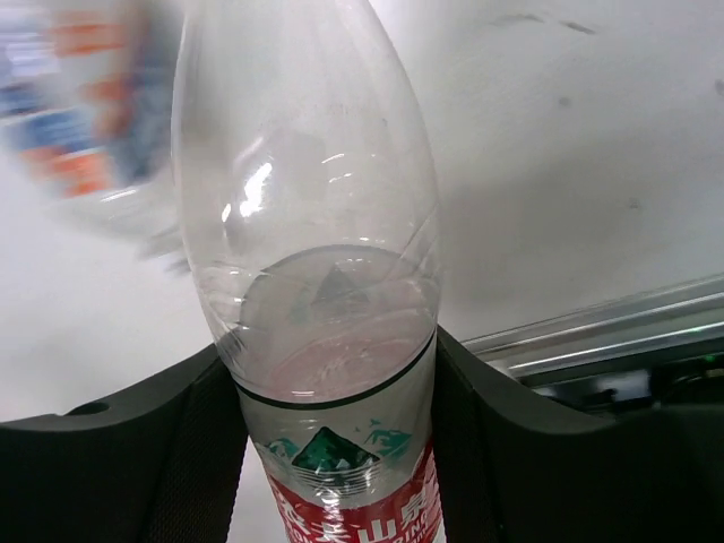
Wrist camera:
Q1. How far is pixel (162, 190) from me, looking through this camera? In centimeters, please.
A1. 20.4 centimeters.

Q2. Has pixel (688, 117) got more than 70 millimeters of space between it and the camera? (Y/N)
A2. Y.

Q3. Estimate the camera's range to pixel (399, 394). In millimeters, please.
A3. 101 millimeters.

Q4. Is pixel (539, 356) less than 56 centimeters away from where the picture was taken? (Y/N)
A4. Y.

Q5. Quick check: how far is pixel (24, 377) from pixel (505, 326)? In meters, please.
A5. 0.512 meters.

